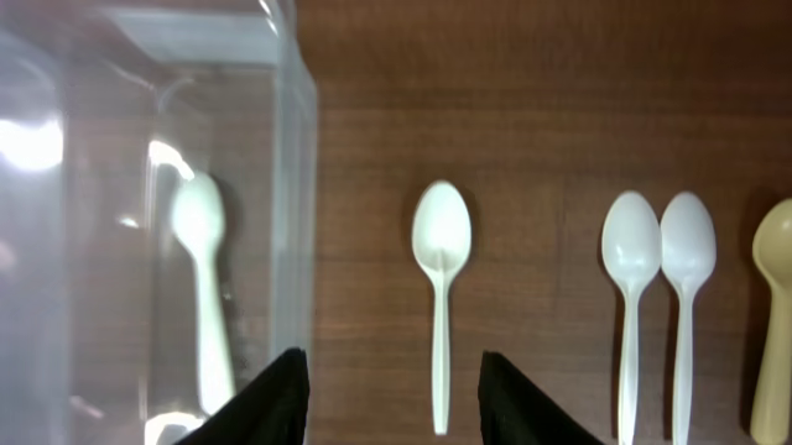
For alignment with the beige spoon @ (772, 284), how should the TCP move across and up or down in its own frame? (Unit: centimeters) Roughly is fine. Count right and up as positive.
[+24, -7]
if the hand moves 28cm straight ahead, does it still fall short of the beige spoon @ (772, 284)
no
